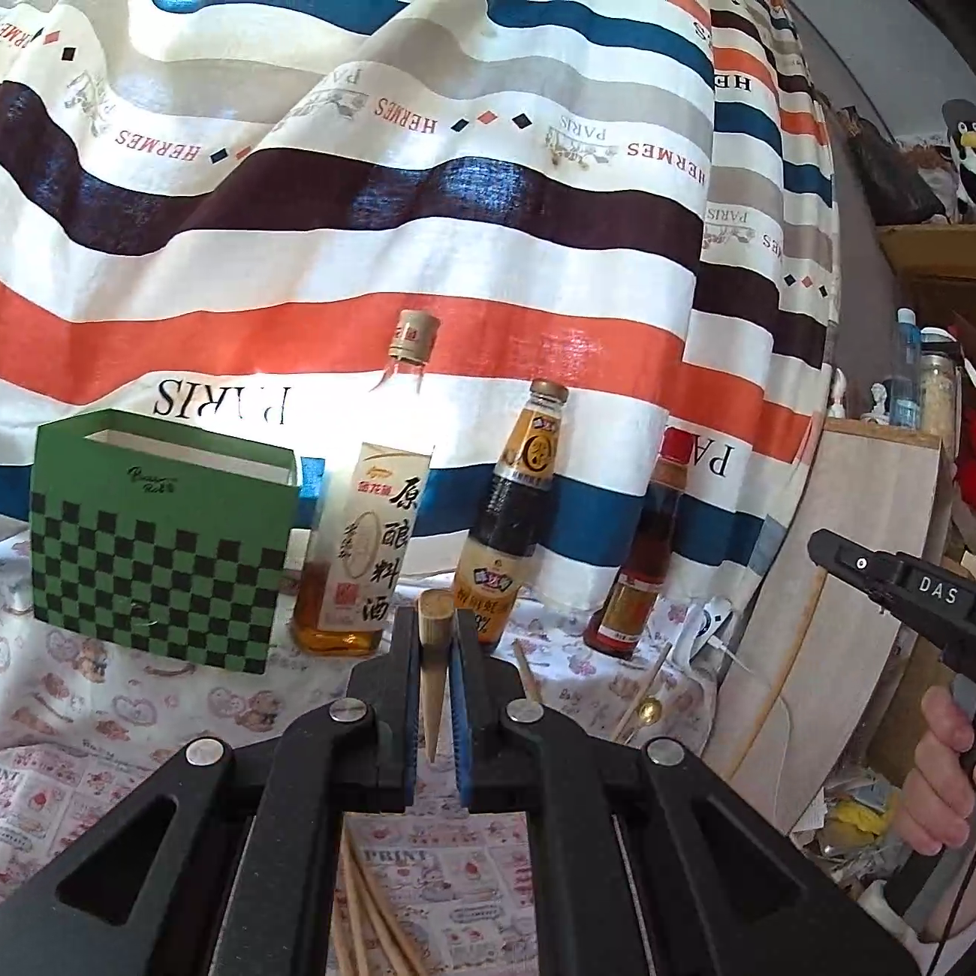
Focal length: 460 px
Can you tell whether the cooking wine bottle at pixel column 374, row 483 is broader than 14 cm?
No.
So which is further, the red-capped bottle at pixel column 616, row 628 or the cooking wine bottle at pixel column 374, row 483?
The red-capped bottle.
